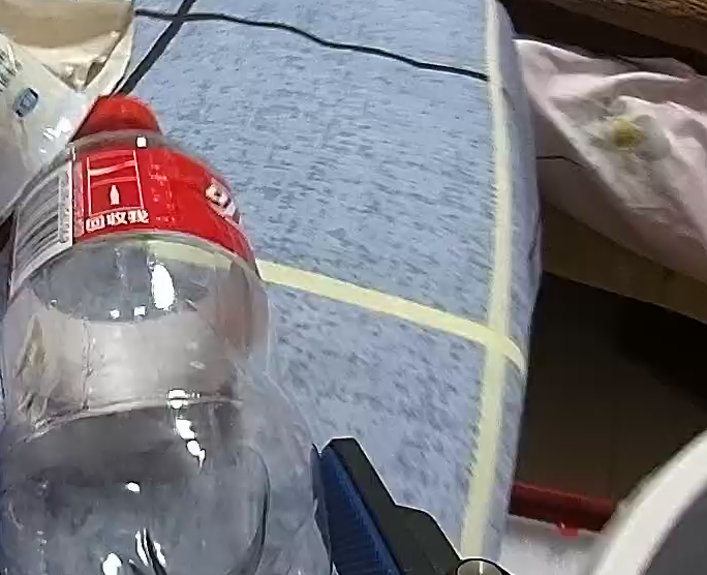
Estimate how far from the lens the surface at (240, 272) is.
1) 25.7 cm 2) 50.4 cm 3) 98.9 cm 4) 13.1 cm
Answer: 4
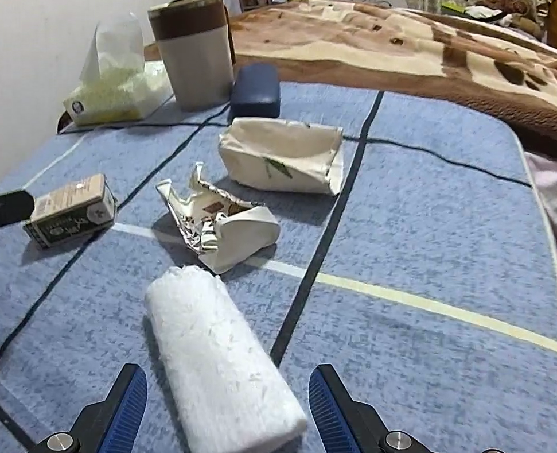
Estimate how far from the lens the torn printed wrapper at pixel (215, 229) is.
1) 28.3 cm 2) 13.8 cm 3) 19.8 cm 4) 9.7 cm
Answer: 3
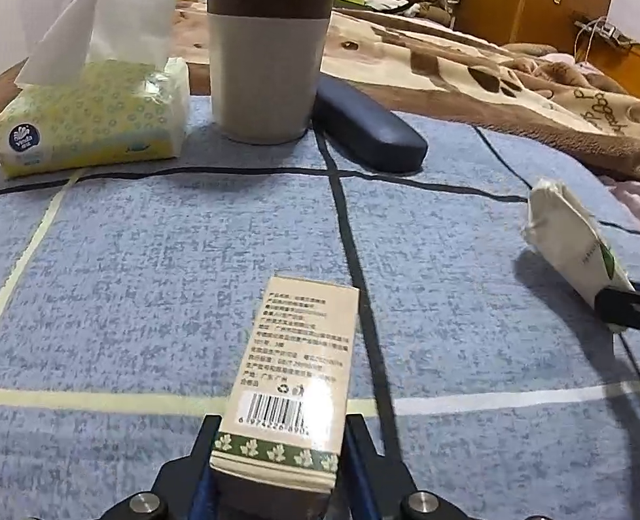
Estimate how far from the lens the wrapper at pixel (574, 241) is.
1) 30.8 cm 2) 53.9 cm 3) 10.1 cm 4) 17.7 cm
Answer: 4
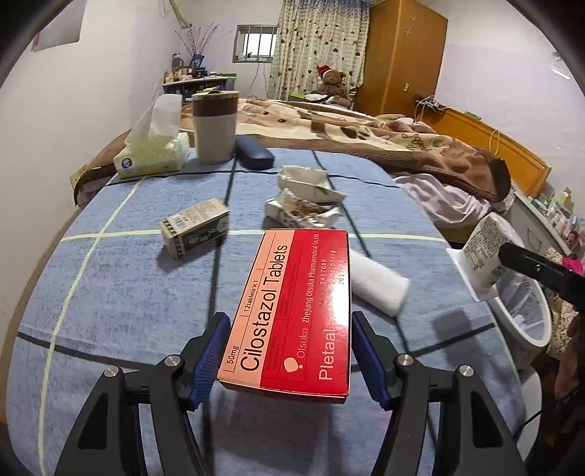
Estimate how far from the lens the white roll at pixel (378, 280) is.
1) 19.7 cm 2) 80.4 cm 3) 50.3 cm 4) 31.4 cm
Answer: 1
